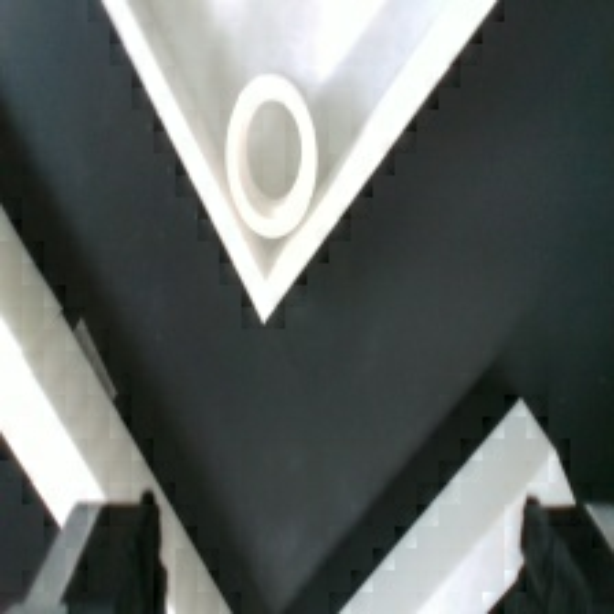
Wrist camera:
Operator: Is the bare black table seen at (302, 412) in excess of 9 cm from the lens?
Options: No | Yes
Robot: Yes
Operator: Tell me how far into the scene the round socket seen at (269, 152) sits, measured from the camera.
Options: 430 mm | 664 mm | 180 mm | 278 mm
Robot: 180 mm
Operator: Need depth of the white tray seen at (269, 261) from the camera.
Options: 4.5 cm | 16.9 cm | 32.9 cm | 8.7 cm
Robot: 16.9 cm
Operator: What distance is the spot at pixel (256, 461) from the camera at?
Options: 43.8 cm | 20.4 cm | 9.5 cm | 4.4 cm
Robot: 20.4 cm
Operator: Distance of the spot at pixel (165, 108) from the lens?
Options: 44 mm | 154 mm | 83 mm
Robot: 154 mm
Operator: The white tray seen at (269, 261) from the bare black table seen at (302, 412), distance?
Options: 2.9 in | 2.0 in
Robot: 2.0 in
